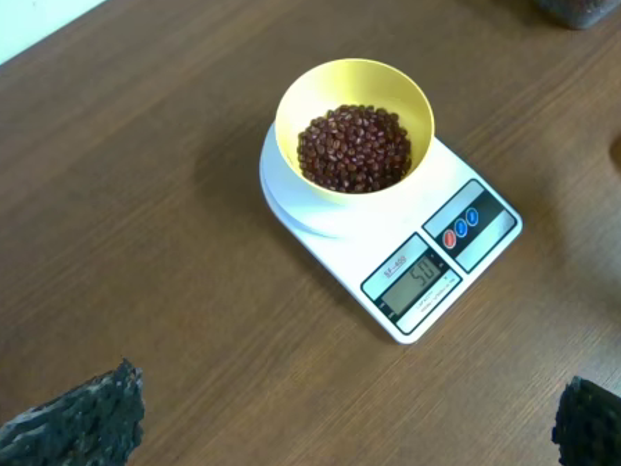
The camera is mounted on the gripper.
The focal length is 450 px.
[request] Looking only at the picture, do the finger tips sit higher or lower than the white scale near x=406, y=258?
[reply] In the picture, the finger tips appear lower than the white scale near x=406, y=258.
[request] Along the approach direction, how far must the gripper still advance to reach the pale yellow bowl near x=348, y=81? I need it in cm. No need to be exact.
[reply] Still 32 centimetres.
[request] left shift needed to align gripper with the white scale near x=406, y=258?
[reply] no
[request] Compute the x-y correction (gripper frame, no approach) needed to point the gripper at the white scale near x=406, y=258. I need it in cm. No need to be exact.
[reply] Shift 4 centimetres right and 10 centimetres down.
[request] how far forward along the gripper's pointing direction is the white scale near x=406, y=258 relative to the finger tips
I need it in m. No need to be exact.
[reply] Still 0.26 metres.
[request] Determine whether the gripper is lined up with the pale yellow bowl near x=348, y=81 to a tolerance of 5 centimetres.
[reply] yes
